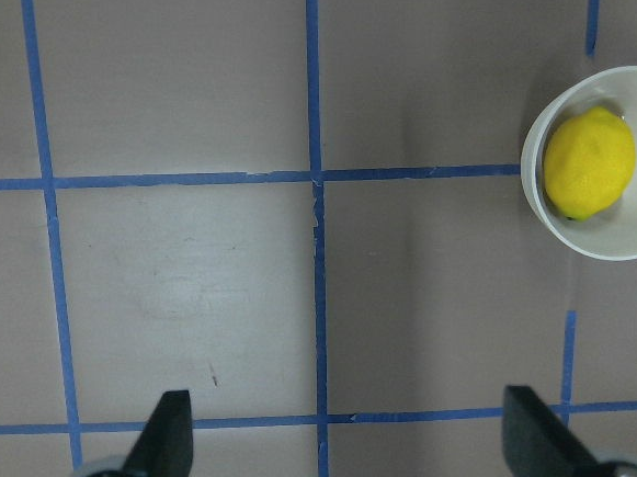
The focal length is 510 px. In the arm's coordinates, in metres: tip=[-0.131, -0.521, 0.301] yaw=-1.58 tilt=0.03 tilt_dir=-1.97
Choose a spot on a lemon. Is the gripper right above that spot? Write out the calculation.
Lemon: pixel (587, 163)
Spot straight below the gripper: (309, 236)
Offset right in the picture ≈ 0.221 m
Offset up in the picture ≈ 0.063 m
Picture right, in the arm's axes = (cos(yaw), sin(yaw)) = (cos(-1.58), sin(-1.58)) = (-0.009, -1.000)
Picture up, in the arm's axes = (-sin(yaw), cos(yaw)) = (1.000, -0.009)
Move = offset right × picture right + offset up × picture up = 0.221 × (-0.009, -1.000) + 0.063 × (1.000, -0.009) = (0.061, -0.222) m
Target = tip + move = (-0.131, -0.521) + (0.061, -0.222) = (-0.070, -0.743) m
Length of the move = √(0.061² + (-0.222)²) = 0.230 m
Lined up (within 0.02 m)? 0.230 ≥ 0.02, so no
